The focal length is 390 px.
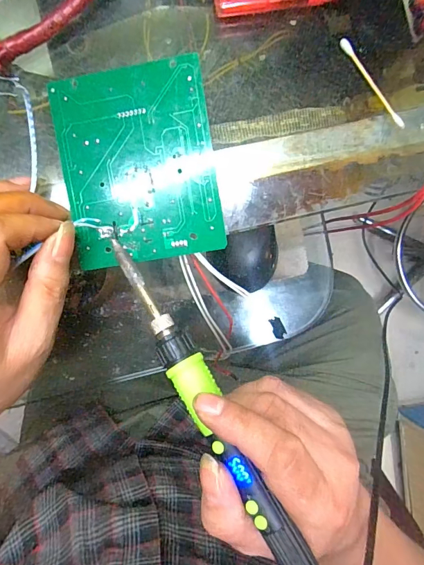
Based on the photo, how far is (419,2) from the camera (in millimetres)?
210

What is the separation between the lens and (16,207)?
20.7 centimetres

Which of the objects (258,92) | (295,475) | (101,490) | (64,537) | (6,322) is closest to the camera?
(295,475)

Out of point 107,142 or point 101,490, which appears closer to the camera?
point 107,142

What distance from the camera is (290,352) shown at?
0.534 meters

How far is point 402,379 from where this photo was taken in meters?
1.208

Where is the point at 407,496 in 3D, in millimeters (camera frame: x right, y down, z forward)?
(567, 621, 1120)

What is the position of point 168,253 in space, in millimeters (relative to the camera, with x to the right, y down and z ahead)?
(-26, -18, 235)

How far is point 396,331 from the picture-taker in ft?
3.811

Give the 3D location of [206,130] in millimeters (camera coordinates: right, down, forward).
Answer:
(-3, -89, 226)

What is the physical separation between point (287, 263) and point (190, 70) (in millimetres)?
214

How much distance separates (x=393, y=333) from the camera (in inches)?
45.79

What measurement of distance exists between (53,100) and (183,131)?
0.081m

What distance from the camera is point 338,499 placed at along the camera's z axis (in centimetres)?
19.2

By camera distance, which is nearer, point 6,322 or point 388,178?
point 6,322

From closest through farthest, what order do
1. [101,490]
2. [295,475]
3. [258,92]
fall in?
[295,475] < [258,92] < [101,490]

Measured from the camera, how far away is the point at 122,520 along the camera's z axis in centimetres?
29.7

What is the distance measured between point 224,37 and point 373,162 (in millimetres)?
129

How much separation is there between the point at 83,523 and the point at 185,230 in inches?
9.48

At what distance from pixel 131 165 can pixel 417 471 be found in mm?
1204

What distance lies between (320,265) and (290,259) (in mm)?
35

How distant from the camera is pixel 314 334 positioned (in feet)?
1.720

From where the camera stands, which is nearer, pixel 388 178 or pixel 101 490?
pixel 388 178
